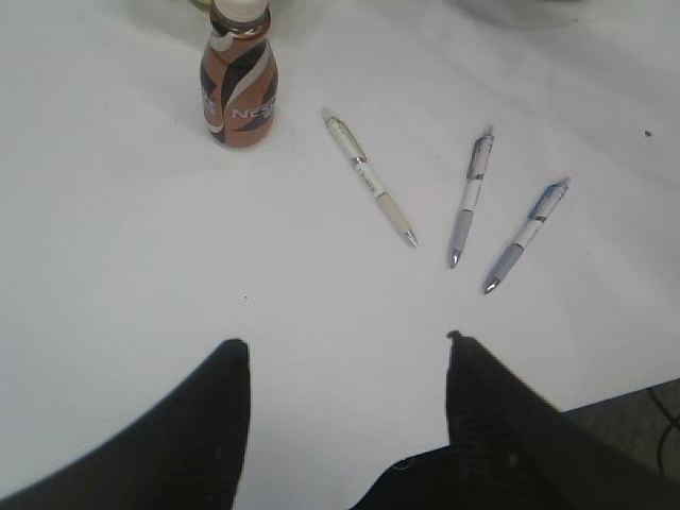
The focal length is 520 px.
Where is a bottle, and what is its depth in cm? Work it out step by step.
Position in the image: (239, 74)
Endpoints: (200, 73), (276, 73)
Size in pixels = 276 − 200 = 76 px
Actual size ≈ 5.4 cm
Distance from the camera = focal length × actual size ÷ size in pixels = 520 × 5.4 ÷ 76 = 36.9 cm
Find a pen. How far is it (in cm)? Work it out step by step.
Position in the image: (341, 133)
Endpoints: (324, 108), (416, 245)
Size in pixels = √((416 − 324)² + (245 − 108)²) = 165 px
Actual size ≈ 15.0 cm
Distance from the camera = focal length × actual size ÷ size in pixels = 520 × 15.0 ÷ 165 = 47.3 cm
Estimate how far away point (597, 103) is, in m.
0.54
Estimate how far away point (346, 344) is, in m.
0.42
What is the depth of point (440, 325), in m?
0.44
